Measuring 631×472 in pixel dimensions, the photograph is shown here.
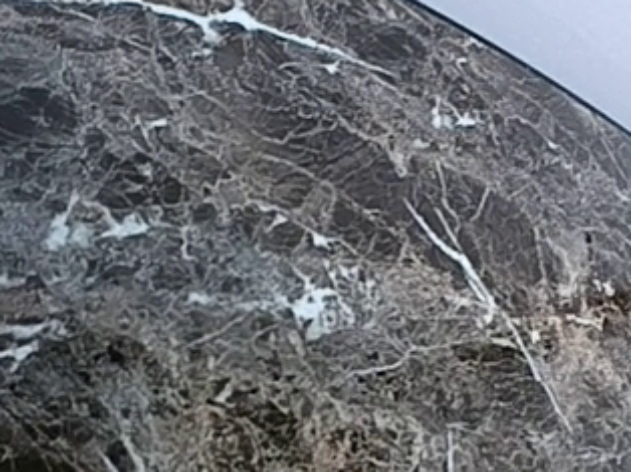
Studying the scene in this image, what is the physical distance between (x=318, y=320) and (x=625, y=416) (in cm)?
25.5

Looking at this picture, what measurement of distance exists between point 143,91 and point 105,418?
151 mm

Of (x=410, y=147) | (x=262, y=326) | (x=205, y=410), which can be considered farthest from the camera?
(x=410, y=147)

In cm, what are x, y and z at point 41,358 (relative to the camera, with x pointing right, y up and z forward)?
(-9.9, -4.4, 23.2)

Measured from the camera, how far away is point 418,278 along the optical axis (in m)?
0.357

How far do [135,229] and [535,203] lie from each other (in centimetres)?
28.2

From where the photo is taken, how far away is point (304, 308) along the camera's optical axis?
30.8cm

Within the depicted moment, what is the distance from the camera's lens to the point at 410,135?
0.399m

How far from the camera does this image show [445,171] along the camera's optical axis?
0.404 m

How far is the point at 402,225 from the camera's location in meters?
0.365

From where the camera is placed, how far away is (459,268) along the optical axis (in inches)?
14.86

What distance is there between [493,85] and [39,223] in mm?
342

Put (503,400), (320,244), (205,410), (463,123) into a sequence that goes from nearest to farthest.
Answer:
(205,410), (320,244), (503,400), (463,123)

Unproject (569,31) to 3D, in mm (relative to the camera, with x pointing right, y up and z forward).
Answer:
(210, 167, 525)

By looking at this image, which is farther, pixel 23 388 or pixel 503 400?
pixel 503 400

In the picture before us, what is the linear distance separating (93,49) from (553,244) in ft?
1.016

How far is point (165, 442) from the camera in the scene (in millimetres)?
247

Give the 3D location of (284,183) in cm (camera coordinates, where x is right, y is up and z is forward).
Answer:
(-1.5, 2.5, 33.0)

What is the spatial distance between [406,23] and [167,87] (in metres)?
0.201

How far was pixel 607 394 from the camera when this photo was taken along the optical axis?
42.1 centimetres

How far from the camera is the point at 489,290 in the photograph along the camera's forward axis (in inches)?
15.21

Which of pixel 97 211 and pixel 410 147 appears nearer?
pixel 97 211

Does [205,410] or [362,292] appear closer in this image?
[205,410]
